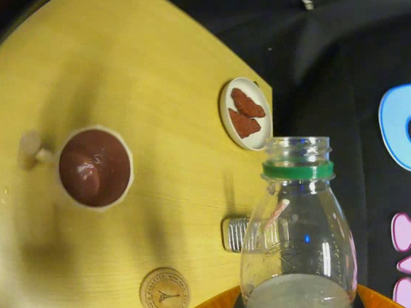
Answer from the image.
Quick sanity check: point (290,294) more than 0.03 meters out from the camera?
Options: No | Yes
Yes

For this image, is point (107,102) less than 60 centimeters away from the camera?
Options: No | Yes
Yes

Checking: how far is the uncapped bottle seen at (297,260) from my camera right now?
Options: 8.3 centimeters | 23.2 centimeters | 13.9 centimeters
8.3 centimeters

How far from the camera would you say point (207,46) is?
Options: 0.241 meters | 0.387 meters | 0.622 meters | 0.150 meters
0.622 meters

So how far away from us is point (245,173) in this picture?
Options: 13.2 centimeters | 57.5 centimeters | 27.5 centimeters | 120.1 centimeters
57.5 centimeters

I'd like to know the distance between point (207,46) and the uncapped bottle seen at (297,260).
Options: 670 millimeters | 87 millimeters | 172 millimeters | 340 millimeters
670 millimeters

